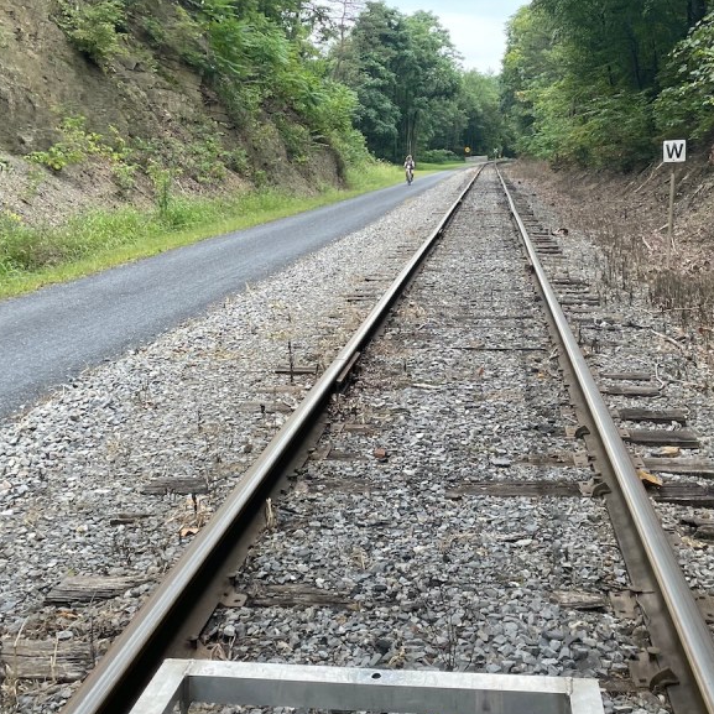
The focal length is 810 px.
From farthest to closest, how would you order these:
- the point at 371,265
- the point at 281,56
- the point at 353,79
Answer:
the point at 353,79 > the point at 281,56 > the point at 371,265

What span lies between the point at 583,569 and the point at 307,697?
1.78 meters

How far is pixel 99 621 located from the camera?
2.99 m

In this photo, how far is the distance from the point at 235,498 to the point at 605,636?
1.77 meters

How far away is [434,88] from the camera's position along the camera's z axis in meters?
74.1

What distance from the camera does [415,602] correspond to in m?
3.01

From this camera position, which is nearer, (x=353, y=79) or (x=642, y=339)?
(x=642, y=339)

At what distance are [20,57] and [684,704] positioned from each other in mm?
20256

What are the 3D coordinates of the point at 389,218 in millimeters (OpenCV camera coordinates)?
(883, -3749, 21992)

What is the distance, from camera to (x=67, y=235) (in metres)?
14.4

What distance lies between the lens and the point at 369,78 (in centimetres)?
6046

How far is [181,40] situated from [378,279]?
1863 centimetres

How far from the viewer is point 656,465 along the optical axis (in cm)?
429

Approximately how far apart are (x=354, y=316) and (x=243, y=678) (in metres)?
6.90

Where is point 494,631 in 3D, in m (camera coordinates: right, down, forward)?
(0.49, 0.97, 2.80)

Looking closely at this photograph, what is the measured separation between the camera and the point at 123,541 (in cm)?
370

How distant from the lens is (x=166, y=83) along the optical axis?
2471cm

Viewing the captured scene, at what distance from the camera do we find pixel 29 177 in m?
16.2

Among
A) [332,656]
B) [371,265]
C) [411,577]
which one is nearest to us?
[332,656]

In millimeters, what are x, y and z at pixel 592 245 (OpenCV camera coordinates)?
(4208, -1987, 14350)

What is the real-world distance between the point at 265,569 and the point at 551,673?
4.20 feet

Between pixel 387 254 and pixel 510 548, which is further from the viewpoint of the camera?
pixel 387 254

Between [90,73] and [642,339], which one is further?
[90,73]
